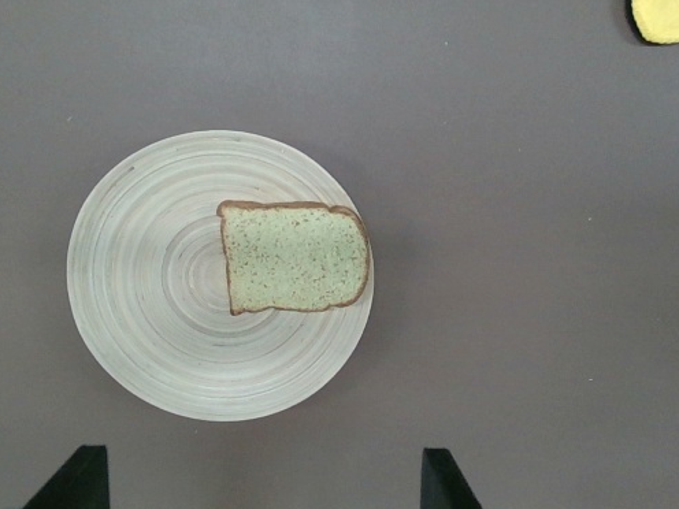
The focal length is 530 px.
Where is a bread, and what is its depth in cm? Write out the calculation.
Position in the image: (295, 256)
Endpoints: (226, 258), (370, 253)
Span in pixels = sqrt((370 - 226)^2 + (258 - 253)^2) = 144 px
True span: about 14.1 cm
Distance = focal length * true span / span in pixels = 530 * 14.1 / 144 = 51.9 cm
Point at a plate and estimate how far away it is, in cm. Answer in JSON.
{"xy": [154, 279], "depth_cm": 54.4}
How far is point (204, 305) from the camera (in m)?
0.559
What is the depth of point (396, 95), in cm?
52.0
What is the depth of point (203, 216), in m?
0.532
